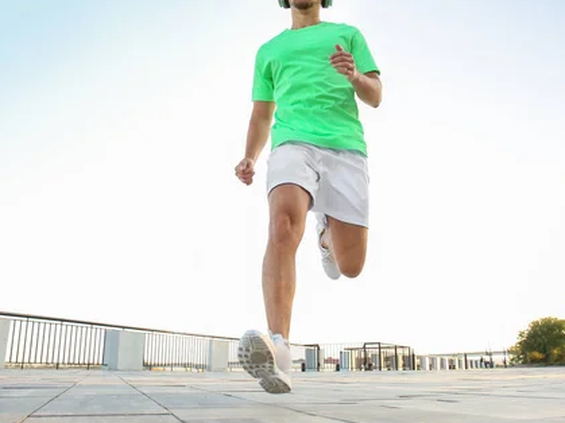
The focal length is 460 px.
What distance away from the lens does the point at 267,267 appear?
7.04 feet

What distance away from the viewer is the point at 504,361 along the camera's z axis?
3002cm

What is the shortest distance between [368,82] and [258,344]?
1400 millimetres

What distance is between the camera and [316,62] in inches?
103

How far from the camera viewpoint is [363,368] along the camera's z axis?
19961 millimetres

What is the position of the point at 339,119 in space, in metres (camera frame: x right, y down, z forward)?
(0.32, -0.51, 2.54)

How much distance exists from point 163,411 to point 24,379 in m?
3.66

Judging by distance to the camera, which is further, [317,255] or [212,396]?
[317,255]

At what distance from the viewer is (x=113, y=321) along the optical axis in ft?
40.3

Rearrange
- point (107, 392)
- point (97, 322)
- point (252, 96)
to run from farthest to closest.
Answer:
point (97, 322), point (252, 96), point (107, 392)

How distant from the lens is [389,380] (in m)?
5.21

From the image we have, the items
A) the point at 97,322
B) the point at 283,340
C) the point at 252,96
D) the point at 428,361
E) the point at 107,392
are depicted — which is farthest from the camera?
the point at 428,361

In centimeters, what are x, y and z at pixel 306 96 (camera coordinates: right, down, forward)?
(14, -63, 254)

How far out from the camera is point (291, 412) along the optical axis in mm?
1468

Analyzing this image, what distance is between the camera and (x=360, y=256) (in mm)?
2648

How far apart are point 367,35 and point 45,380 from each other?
3877 mm

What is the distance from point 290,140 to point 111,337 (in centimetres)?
1151

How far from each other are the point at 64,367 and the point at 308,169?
11.6m

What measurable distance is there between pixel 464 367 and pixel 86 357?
22.6 metres

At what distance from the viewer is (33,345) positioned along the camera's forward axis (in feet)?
36.6

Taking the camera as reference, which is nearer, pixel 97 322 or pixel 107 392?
pixel 107 392

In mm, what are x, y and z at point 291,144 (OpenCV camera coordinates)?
(53, -347, 2407)

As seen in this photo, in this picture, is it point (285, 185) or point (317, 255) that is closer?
point (285, 185)
